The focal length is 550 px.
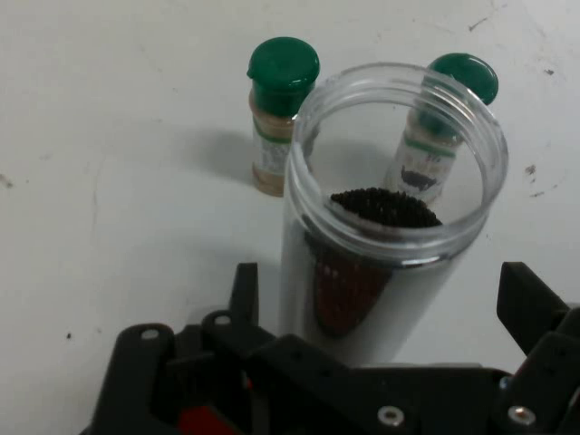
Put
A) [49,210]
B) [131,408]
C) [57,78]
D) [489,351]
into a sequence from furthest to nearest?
[57,78] > [49,210] > [489,351] > [131,408]

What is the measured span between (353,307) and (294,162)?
0.060 meters

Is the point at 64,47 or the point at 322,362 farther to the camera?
the point at 64,47

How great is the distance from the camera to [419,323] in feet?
1.036

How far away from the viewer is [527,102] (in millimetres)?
403

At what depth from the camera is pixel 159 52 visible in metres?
0.417

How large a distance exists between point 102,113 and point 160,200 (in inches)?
3.36

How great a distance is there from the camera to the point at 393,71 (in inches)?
6.38

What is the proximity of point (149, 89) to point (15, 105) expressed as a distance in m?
0.092

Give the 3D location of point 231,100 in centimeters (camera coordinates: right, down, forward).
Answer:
(-4.3, -8.5, 39.6)

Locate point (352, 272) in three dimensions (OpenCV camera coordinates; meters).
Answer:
(0.019, 0.016, 0.163)

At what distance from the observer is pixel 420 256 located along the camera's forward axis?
15.2cm

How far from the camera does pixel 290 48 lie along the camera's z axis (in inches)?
11.16

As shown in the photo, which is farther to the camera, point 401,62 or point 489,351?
point 401,62

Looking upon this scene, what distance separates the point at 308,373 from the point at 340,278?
0.065 metres

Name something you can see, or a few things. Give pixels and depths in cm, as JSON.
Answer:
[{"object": "jar", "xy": [308, 207], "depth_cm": 15.5}]

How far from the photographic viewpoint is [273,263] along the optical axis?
0.331 m

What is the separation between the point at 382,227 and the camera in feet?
0.476
